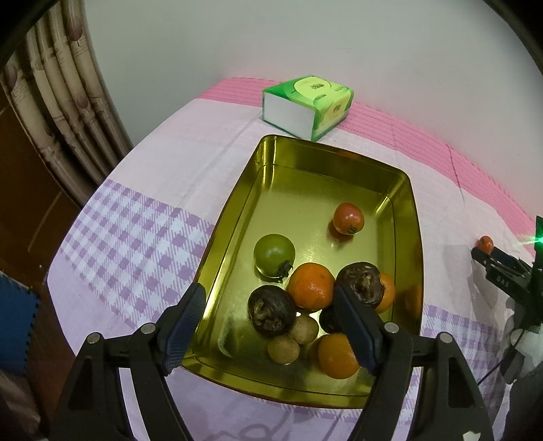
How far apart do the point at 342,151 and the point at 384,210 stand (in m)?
0.089

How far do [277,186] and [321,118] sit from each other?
12.0 cm

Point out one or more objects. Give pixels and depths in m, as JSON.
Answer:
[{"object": "gold tin", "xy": [412, 204], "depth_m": 0.179}]

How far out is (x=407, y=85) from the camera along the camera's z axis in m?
0.285

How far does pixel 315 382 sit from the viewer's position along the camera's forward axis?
141 millimetres

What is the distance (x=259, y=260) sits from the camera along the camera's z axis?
16.7cm

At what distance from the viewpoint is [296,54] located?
1.091 feet

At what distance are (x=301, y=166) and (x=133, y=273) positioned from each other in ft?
0.750

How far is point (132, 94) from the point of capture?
22.07 inches

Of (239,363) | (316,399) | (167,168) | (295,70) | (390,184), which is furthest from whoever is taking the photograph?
(295,70)

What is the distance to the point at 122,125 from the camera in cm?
74.0

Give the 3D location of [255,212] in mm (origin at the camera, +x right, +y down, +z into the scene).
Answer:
(-16, -19, 220)

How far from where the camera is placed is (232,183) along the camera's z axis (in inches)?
9.49

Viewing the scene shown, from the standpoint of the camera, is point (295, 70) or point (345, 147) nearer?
point (345, 147)

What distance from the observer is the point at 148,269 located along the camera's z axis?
0.608 ft

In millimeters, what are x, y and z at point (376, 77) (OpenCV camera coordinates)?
(222, -320, 306)

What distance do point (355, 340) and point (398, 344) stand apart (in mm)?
22

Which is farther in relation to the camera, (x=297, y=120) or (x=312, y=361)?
(x=297, y=120)
